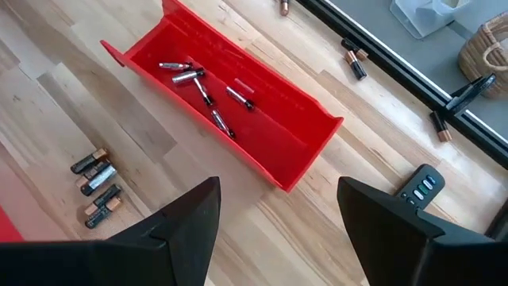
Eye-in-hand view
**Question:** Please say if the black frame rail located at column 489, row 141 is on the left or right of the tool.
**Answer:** right

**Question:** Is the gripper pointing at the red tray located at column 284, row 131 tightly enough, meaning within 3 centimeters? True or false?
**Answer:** false

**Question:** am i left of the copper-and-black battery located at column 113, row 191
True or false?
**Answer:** false

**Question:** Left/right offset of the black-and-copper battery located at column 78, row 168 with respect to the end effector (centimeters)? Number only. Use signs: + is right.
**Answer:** -25.3

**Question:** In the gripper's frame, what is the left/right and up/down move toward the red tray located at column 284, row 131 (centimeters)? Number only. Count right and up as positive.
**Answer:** (2.6, -6.2)

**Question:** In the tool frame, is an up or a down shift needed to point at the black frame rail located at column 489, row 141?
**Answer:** down

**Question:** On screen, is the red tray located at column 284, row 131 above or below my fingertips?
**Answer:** above

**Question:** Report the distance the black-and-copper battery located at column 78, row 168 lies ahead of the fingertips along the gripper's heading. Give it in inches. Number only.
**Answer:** 8.4

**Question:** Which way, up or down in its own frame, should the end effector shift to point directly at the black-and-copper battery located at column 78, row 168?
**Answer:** down

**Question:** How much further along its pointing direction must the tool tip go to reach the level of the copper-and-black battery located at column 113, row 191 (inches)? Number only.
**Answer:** 7.9

